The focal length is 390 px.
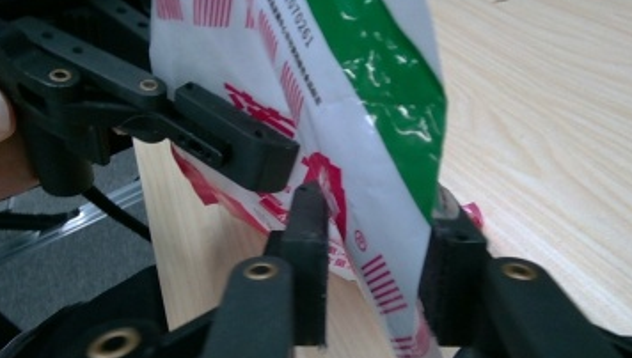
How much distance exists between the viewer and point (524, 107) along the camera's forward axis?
273 mm

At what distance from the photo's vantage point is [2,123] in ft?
0.413

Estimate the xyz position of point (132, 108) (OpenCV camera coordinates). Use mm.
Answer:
(-55, -21, 118)

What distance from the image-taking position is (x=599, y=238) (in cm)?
19.6

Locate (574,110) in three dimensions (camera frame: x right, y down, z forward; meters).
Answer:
(0.181, -0.048, 0.260)

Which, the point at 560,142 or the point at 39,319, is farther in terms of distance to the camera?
the point at 39,319

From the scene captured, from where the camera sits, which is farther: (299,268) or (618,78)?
(618,78)

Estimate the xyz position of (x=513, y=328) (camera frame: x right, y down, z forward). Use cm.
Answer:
(3.1, 2.3, 5.8)

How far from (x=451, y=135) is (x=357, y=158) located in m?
0.203

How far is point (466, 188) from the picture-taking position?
0.238m

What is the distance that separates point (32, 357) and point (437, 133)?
389 mm

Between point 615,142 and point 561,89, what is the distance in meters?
0.061

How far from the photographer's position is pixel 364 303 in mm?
205

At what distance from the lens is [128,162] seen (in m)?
1.457

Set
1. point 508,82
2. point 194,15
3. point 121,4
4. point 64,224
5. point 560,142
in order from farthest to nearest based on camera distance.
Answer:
point 64,224, point 508,82, point 560,142, point 121,4, point 194,15

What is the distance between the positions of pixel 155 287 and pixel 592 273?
335 mm

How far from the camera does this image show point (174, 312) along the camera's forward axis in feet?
0.756

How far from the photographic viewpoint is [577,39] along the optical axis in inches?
12.25

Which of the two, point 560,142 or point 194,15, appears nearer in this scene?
point 194,15

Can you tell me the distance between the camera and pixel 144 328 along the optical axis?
0.206 ft

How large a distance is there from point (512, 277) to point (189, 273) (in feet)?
0.713

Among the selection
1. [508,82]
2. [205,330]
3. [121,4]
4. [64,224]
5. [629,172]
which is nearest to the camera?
[205,330]

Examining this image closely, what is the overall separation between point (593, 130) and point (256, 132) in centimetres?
24.0
